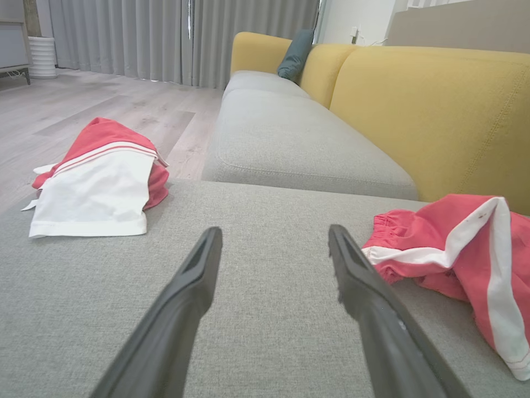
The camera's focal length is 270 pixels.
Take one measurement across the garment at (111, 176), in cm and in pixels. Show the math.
Real size ~ 17.9 cm
Edges: (36, 178), (168, 175)
Size in the image = sqrt((168 - 36)**2 + (178 - 175)**2) = 132 px
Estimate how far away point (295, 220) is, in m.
0.362
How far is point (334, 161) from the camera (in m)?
0.686
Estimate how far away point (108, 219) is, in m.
0.298
